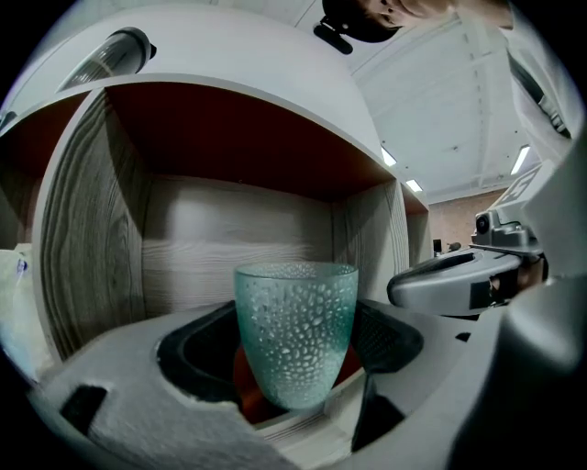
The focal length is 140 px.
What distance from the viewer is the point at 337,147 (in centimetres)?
11.3

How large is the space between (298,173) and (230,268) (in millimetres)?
147

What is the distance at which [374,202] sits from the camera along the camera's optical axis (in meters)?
0.185

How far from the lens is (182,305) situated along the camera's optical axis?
128 mm

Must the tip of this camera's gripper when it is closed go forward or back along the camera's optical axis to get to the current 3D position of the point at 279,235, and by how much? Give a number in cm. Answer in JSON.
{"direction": "forward", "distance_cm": 9.5}

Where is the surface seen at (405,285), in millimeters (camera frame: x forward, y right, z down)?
(82, 82, 38)

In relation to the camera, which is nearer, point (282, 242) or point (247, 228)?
point (247, 228)

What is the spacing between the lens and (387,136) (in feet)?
5.533

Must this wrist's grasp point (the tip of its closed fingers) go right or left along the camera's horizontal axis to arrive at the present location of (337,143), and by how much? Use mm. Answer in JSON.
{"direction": "right", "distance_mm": 31}

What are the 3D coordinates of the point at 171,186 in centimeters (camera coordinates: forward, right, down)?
(13.3, -15.3, -5.9)

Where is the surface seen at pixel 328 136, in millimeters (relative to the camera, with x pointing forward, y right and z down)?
(100, 29, -82)

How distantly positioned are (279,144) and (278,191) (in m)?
0.102

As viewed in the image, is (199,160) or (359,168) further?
(359,168)

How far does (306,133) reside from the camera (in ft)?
0.323

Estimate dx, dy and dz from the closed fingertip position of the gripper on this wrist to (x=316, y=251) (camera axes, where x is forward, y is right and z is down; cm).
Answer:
(12.8, 3.1, -2.4)

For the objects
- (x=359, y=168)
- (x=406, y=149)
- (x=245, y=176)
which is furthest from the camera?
(x=406, y=149)

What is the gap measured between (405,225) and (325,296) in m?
0.173

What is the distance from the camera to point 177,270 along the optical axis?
0.432 feet

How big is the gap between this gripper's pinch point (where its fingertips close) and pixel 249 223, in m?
0.122

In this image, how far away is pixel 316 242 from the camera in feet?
0.788

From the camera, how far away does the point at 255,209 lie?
0.190 meters

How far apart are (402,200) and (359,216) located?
6.8cm

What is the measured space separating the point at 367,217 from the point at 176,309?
287mm

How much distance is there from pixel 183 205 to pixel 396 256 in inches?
10.86

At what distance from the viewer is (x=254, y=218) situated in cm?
18.8

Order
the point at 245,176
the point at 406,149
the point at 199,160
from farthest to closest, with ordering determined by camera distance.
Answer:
the point at 406,149, the point at 245,176, the point at 199,160

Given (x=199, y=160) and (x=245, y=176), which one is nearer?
(x=199, y=160)
